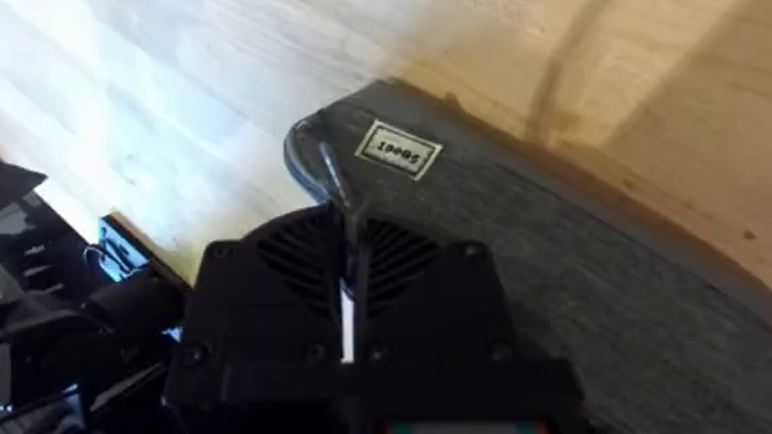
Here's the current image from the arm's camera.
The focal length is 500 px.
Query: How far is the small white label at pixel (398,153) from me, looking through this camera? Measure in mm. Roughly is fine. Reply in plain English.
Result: Its depth is about 230mm.
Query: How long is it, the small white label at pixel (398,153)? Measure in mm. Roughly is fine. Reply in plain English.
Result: That's around 34mm.
